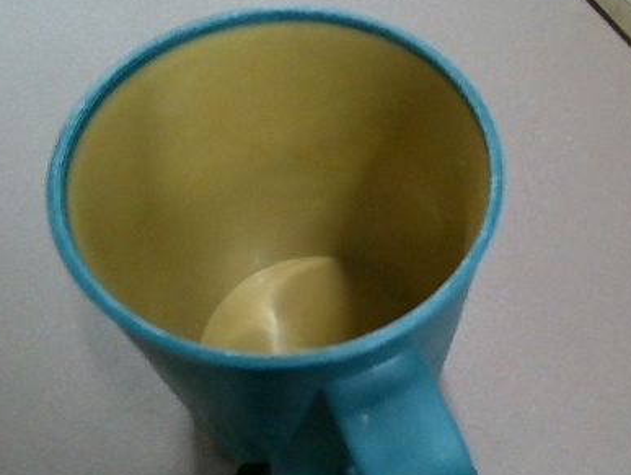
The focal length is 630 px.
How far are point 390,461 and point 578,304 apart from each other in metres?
0.137

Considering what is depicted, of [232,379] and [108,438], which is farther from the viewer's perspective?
[108,438]

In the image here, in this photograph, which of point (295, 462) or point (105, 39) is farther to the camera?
point (105, 39)

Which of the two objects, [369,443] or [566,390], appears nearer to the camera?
[369,443]

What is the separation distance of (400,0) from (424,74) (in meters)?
0.194

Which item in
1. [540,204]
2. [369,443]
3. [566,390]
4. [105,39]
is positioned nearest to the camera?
[369,443]

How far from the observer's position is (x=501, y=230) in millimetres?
222

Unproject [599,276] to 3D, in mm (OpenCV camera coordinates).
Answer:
(99, 13, 209)

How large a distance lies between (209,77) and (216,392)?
0.062 metres

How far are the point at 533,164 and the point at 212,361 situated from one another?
184 millimetres

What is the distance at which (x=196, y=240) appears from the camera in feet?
0.512

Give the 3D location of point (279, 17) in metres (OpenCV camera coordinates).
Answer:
(-0.006, -0.041, 0.124)

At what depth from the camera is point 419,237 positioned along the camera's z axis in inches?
6.05

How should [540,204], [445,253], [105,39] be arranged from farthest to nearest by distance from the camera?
[105,39] > [540,204] > [445,253]

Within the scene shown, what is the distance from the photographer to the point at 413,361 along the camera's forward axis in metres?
0.094

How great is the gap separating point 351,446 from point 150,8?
25.8 cm

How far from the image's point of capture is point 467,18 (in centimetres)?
28.7

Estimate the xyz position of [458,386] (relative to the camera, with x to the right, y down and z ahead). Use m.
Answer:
(0.045, 0.046, 0.191)

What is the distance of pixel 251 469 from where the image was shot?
155 millimetres

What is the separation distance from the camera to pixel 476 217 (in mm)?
110

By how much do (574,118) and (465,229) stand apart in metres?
0.157

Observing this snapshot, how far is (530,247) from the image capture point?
0.217m

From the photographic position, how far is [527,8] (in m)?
0.290
